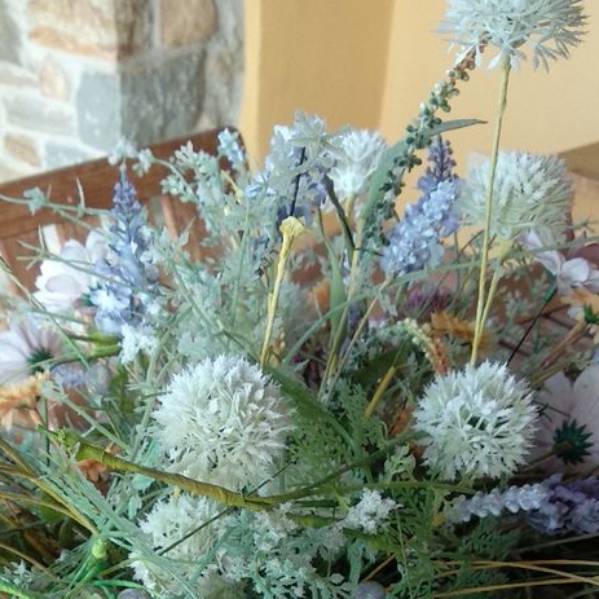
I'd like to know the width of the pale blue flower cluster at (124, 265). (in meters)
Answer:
0.030 m.
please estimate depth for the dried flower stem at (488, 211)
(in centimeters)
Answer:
63.3 cm.
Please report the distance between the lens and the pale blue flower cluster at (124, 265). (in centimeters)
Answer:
70.0 cm.
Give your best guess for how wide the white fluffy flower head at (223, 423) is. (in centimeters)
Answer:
5.5 cm.
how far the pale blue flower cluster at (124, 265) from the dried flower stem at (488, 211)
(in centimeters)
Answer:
17.9 cm.
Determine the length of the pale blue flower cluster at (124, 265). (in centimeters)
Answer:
7.8 cm.
